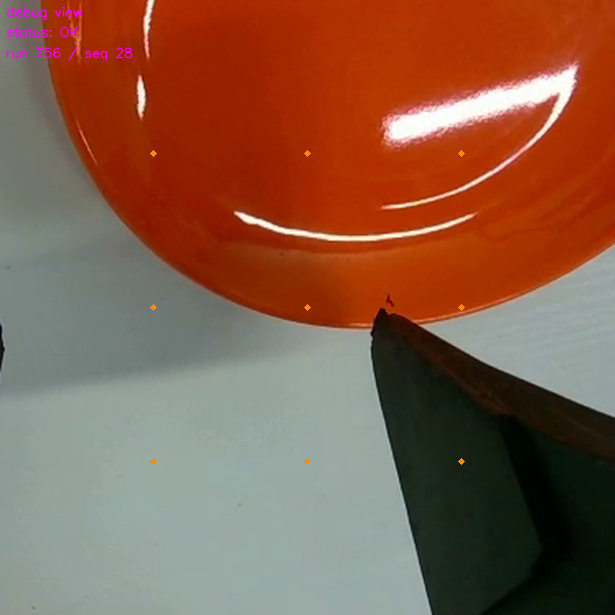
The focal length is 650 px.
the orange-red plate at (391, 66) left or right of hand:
Right
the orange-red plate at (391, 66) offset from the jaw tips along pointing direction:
4.2 centimeters
